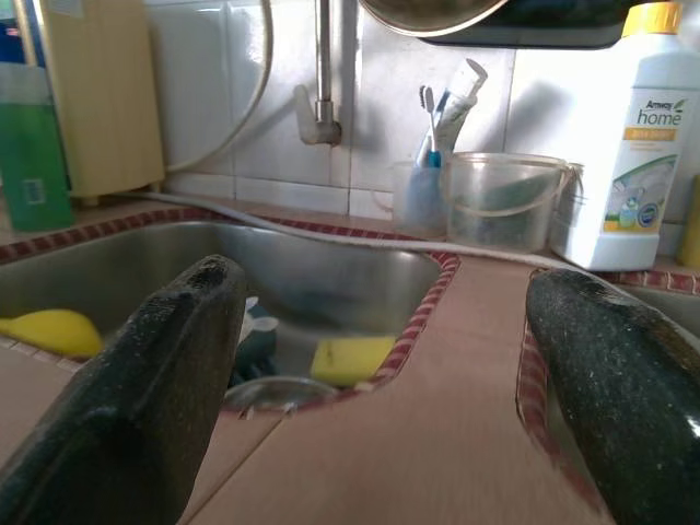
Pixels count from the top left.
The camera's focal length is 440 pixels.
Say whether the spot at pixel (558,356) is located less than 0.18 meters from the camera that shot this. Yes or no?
yes

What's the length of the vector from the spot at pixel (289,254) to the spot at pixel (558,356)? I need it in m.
The distance is about 0.486 meters.

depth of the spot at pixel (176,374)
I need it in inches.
I'd say 2.5 inches.

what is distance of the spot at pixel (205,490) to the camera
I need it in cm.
Its depth is about 16.6 centimeters.

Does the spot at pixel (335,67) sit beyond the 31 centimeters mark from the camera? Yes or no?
yes

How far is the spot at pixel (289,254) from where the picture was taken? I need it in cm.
About 55.8 centimeters.

